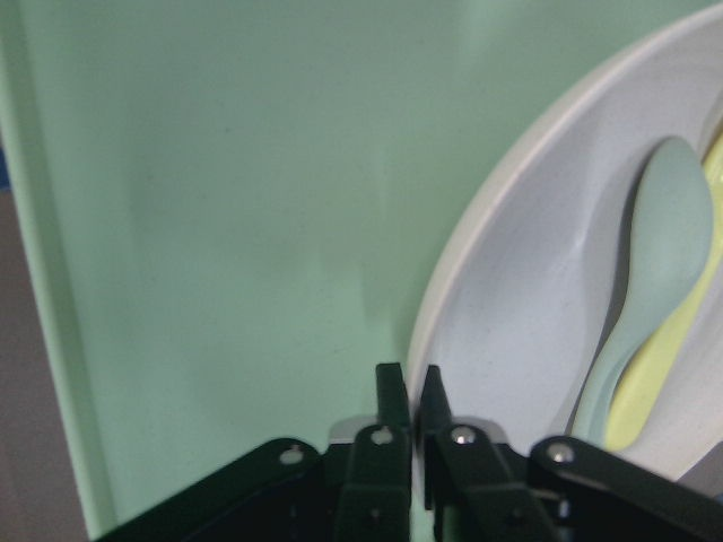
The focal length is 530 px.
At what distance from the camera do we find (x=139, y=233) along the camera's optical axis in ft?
0.451

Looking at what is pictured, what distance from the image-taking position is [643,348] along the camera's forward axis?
0.206 meters

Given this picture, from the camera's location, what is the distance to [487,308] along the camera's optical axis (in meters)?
0.174

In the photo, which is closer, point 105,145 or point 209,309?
point 105,145

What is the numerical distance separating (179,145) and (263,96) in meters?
0.026

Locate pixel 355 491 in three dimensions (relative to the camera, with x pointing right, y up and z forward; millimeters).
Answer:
(-3, -36, 86)

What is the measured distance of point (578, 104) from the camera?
15.2cm

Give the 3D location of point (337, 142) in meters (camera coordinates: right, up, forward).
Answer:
(-0.010, 0.037, 0.153)

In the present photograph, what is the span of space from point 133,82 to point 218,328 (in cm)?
6.9

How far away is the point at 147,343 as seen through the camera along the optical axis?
0.483 ft

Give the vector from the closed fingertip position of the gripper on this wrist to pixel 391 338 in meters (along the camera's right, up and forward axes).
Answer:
(-0.004, 0.015, 0.025)

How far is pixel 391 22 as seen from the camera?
149mm

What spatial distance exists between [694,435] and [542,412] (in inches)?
3.30

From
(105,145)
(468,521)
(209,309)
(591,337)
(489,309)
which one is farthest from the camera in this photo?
(591,337)

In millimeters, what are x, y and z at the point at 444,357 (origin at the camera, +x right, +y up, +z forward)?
(24, -29, 175)

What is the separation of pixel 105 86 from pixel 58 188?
0.027 meters

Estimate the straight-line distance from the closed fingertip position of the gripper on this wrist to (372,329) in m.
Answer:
0.030

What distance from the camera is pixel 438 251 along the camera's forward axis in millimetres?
181

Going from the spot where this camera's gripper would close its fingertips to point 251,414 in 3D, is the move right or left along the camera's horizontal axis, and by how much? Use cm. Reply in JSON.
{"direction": "left", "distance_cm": 5.0}

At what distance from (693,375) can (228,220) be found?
20.9 cm

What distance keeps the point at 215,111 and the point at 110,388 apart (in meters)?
0.082

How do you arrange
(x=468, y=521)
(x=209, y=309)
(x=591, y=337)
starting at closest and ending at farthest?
(x=468, y=521), (x=209, y=309), (x=591, y=337)

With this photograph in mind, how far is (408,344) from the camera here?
189 mm

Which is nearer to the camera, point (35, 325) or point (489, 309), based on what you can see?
point (35, 325)

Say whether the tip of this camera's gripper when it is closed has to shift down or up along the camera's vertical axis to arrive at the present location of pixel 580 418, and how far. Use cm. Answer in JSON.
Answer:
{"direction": "down", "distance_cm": 2.0}

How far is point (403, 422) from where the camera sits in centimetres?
12.2

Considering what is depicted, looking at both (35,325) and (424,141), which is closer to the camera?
(35,325)
